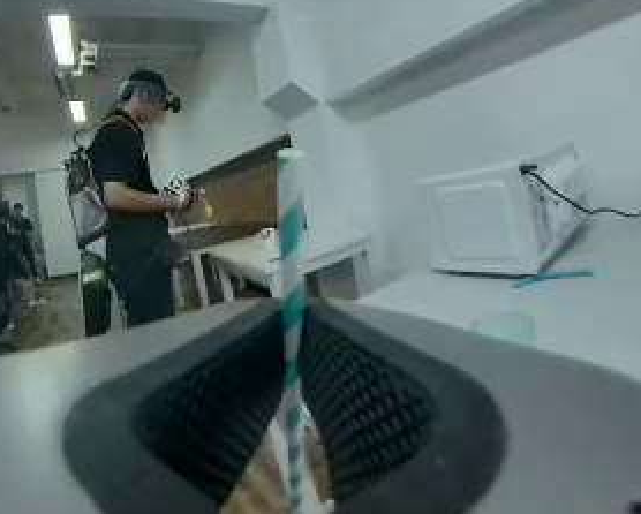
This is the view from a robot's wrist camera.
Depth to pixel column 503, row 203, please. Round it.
0.71 meters from the camera.
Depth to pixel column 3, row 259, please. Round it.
2.12 meters from the camera.
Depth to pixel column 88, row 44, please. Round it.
2.40 meters from the camera.
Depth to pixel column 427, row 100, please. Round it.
1.40 meters from the camera.
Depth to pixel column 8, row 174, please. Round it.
4.40 meters from the camera.
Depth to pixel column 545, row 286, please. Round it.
0.68 meters from the camera.
